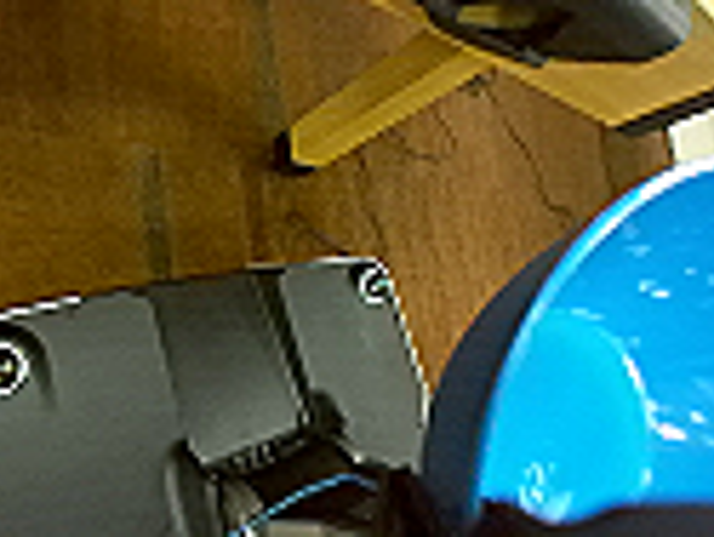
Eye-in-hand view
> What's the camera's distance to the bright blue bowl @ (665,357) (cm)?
19.0 cm
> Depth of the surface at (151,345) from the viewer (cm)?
60.4 cm
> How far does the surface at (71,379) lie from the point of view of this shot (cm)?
54.3 cm
